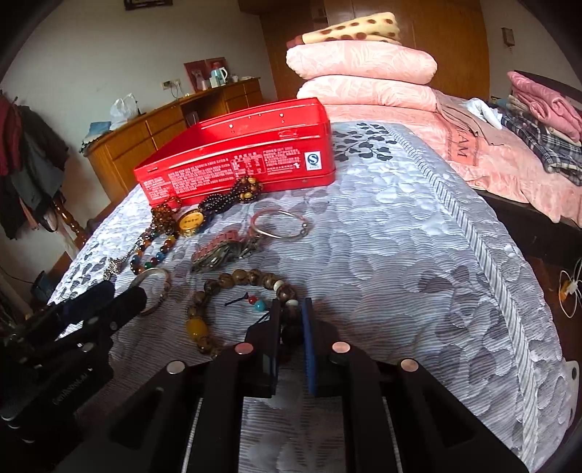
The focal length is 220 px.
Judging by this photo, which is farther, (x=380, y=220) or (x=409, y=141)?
(x=409, y=141)

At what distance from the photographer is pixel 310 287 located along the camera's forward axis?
142mm

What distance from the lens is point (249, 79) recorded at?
7.064 feet

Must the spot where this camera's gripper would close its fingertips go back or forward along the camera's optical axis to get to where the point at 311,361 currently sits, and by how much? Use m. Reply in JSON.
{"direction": "back", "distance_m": 0.055}

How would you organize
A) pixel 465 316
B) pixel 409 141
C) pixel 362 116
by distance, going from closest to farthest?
pixel 465 316, pixel 409 141, pixel 362 116

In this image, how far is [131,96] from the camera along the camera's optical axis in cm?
110.5

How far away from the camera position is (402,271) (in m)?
0.136

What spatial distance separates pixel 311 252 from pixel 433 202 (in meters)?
0.132

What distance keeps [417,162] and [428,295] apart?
20.5cm

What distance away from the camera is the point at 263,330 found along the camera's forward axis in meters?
0.092

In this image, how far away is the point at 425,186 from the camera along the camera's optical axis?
201mm

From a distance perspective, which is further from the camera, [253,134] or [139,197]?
[139,197]

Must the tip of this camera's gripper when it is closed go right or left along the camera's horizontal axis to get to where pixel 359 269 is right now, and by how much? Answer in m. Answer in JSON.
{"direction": "right", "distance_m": 0.045}

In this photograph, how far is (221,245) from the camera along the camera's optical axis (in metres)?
0.165

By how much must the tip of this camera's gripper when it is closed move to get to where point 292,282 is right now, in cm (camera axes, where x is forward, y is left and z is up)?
(1.9, 0.0, 1.4)

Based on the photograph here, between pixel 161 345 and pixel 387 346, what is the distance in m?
0.142

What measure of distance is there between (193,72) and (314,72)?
2115mm

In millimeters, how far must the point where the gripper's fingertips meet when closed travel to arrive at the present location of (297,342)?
22

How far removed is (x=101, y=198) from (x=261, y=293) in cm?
209.2

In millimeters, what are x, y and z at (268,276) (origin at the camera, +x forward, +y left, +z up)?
(147, 15, -19)

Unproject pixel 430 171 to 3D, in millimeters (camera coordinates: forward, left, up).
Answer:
(223, -170, 93)

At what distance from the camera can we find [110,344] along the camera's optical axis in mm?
90

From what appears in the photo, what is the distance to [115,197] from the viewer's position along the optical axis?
1.379 metres

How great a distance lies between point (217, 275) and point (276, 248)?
0.051m

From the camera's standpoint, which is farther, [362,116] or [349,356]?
[362,116]

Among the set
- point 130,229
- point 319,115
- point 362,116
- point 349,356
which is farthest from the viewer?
point 362,116

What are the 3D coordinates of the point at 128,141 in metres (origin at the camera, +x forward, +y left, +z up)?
(1.142, 1.161, 0.757)
